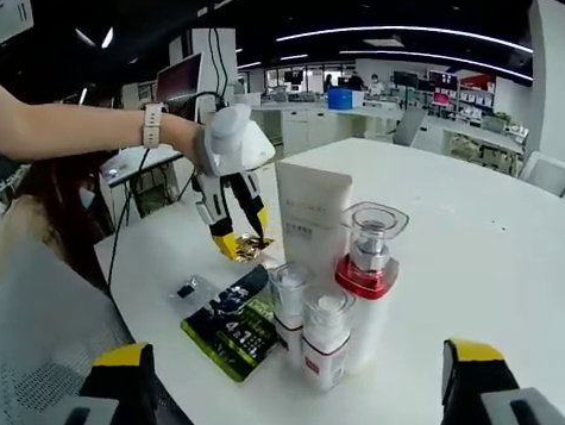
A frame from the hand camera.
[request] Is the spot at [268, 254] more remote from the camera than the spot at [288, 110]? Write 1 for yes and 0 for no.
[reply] 0
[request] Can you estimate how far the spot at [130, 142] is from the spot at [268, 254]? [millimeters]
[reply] 258 millimeters
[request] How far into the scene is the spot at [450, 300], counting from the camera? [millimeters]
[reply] 260 millimeters
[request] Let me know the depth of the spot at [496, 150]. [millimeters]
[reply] 2584 millimeters
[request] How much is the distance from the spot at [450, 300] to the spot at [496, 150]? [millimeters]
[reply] 3841 millimeters
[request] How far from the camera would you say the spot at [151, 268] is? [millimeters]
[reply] 372 millimeters
